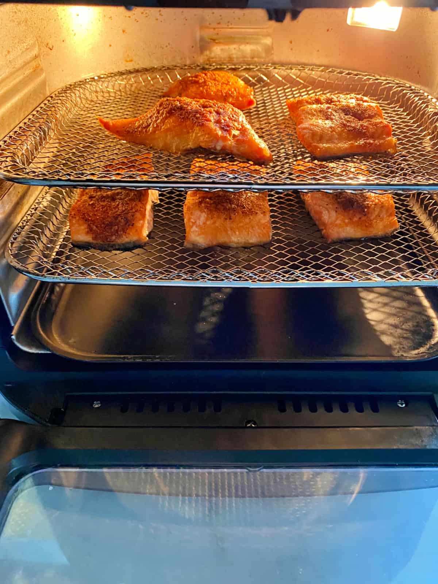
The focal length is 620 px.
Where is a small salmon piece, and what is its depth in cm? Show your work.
Pixel: (192, 129)
Edges: (99, 118), (263, 142)
Size in pixels = √((263 − 99)² + (142 − 118)²) = 166 px
Real size ≈ 11.2 cm
Distance from the camera = focal length × real size / size in pixels = 620 × 11.2 / 166 = 41.8 cm
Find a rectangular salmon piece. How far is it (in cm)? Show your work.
Pixel: (341, 126)
Edges: (289, 113), (394, 138)
Size in pixels = √((394 − 289)² + (138 − 113)²) = 108 px
Real size ≈ 7.5 cm
Distance from the camera = focal length × real size / size in pixels = 620 × 7.5 / 108 = 43.1 cm
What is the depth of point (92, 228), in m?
0.43
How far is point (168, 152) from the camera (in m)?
0.43
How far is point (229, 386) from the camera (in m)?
0.40
